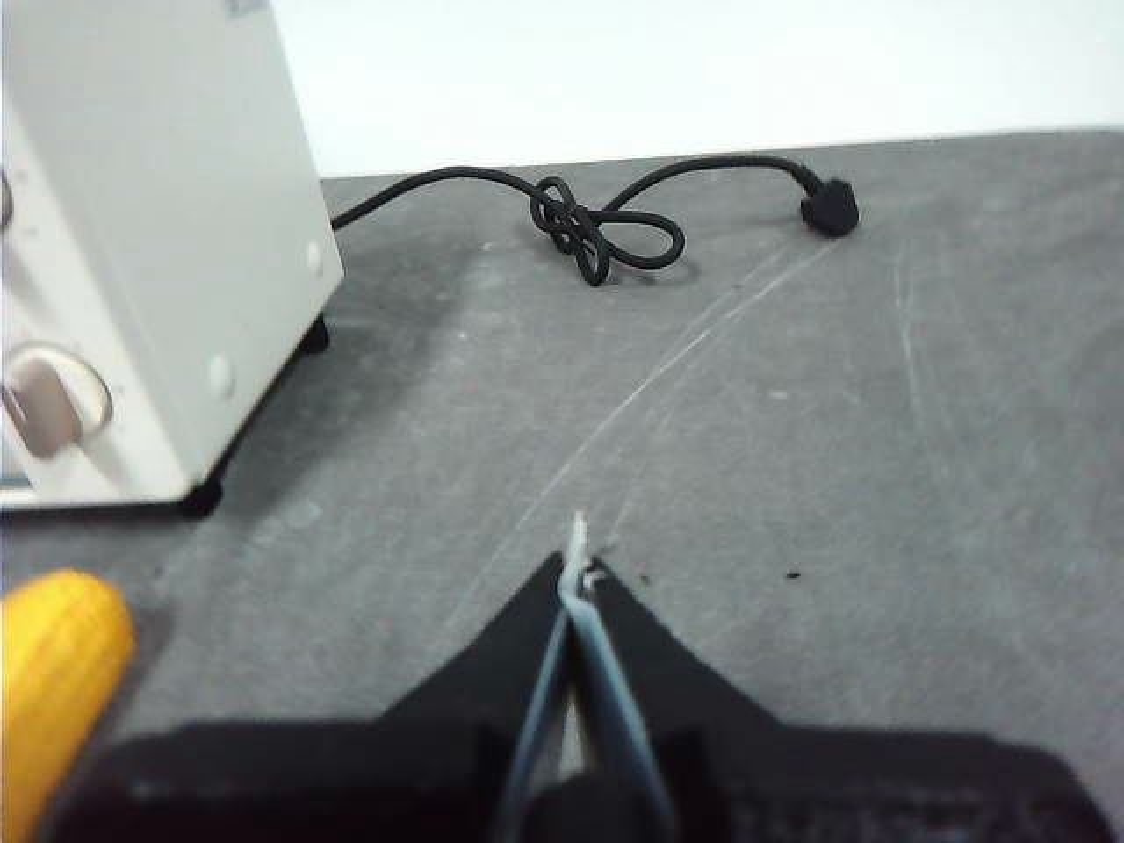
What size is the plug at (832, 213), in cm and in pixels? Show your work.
Real span ≈ 3.2 cm
Opposite edges: (820, 188), (842, 234)
Apparent span = √((842 - 820)² + (234 - 188)²) = 51 px
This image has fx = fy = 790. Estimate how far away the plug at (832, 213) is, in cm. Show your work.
Distance from the camera = focal length × real span / apparent span = 790 × 3.2 / 51 = 49.6 cm
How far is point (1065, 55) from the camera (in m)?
0.626
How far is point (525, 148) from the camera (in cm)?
70.7
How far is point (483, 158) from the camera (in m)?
0.716
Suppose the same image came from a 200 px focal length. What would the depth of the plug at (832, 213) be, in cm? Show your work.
Distance from the camera = focal length × real span / apparent span = 200 × 3.2 / 51 = 12.5 cm
